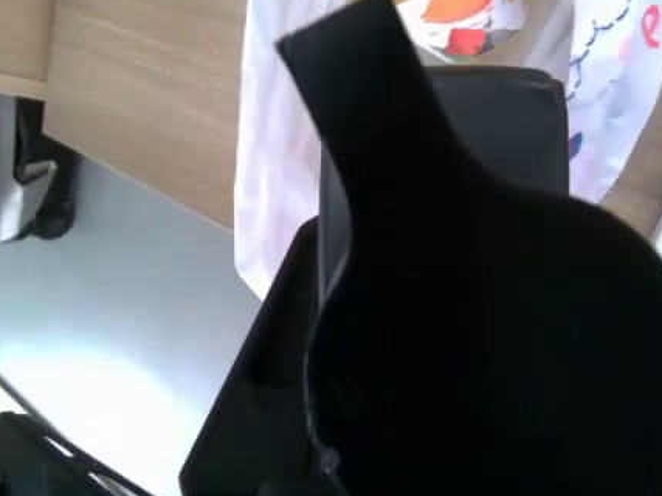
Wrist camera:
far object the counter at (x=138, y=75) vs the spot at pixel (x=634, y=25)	the counter at (x=138, y=75)
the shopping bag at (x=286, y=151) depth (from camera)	29.9 cm
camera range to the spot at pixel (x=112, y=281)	172.2 cm
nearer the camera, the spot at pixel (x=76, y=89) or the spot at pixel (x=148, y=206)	the spot at pixel (x=76, y=89)
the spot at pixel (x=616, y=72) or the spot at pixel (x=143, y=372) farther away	the spot at pixel (x=143, y=372)
